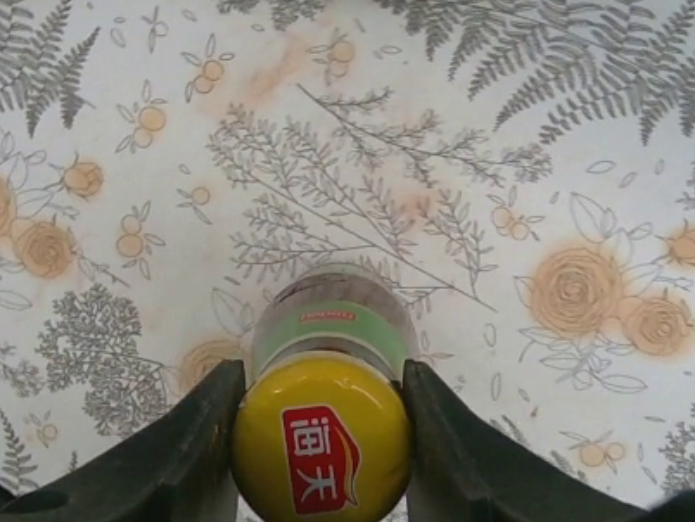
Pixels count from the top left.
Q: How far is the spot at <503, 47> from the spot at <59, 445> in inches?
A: Straight-line distance, the spot at <503, 47> to the spot at <59, 445>: 11.2 inches.
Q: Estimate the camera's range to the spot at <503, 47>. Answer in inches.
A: The camera is separated from the spot at <503, 47> by 12.3 inches.
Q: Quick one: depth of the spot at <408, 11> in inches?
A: The distance between the lens and the spot at <408, 11> is 12.3 inches.
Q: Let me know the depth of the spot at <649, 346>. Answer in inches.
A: Along the camera's viewing axis, the spot at <649, 346> is 12.3 inches out.
